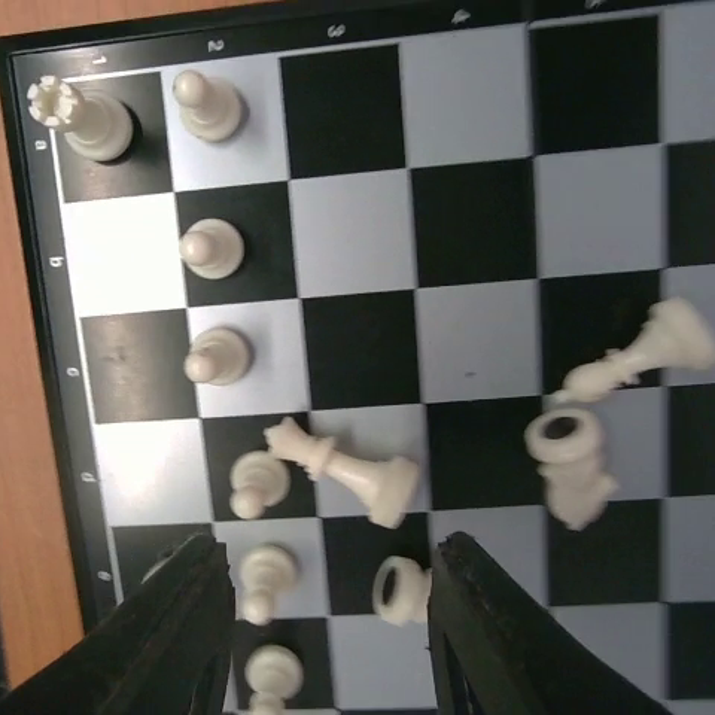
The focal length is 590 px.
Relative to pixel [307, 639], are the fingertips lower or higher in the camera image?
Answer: In the camera image, the fingertips appear higher than pixel [307, 639].
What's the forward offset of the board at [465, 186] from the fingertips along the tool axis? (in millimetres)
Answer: Ignoring sideways offset, the board at [465, 186] is ahead of the fingertips along the approach axis by 86 millimeters.
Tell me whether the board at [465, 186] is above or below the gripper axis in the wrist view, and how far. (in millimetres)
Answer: In the gripper frame, the board at [465, 186]'s up/down displacement from the approach line is 46 millimeters up.
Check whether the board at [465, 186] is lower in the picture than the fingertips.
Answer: No.
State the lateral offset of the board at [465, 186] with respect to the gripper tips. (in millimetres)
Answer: The horizontal offset in the image from the tool tip to the board at [465, 186] is 35 millimeters right.
